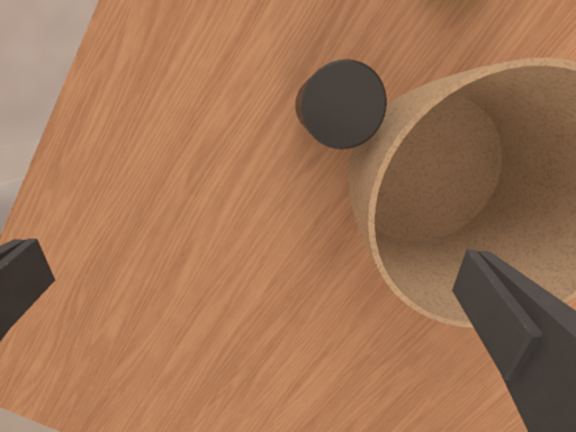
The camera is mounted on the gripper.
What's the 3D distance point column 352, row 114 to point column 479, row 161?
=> 13.0 centimeters
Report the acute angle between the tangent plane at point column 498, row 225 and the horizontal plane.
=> 83 deg
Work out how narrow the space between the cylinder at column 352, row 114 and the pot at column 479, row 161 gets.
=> 0.5 centimeters
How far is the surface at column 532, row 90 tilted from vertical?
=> 4 deg
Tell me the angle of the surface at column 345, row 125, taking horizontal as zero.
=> 0 deg
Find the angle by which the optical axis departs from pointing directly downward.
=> 19 deg
